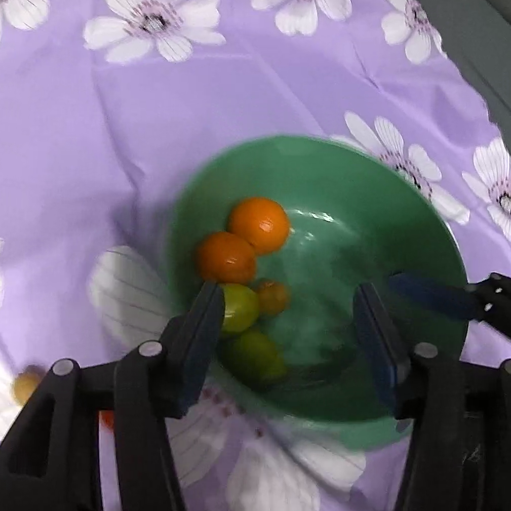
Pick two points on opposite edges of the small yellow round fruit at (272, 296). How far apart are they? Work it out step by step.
Real span ≈ 2.5 cm
Edge pixels: (270, 280), (276, 314)
Apparent span = √((276 - 270)² + (314 - 280)²) = 35 px
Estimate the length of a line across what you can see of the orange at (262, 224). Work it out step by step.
Real span ≈ 4.5 cm
Edge pixels: (238, 204), (284, 242)
Apparent span = √((284 - 238)² + (242 - 204)²) = 60 px
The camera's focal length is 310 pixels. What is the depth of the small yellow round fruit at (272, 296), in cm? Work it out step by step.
Depth = focal length · real span / apparent span = 310 · 2.5 / 35 = 22.1 cm
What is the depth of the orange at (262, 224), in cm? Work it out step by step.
Depth = focal length · real span / apparent span = 310 · 4.5 / 60 = 23.2 cm
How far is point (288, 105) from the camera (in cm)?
39.0
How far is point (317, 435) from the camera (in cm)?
16.4
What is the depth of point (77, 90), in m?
0.271
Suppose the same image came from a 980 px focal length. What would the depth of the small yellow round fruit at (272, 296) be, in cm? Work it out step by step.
Depth = focal length · real span / apparent span = 980 · 2.5 / 35 = 70.0 cm
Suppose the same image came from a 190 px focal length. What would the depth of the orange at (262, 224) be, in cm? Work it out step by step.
Depth = focal length · real span / apparent span = 190 · 4.5 / 60 = 14.2 cm
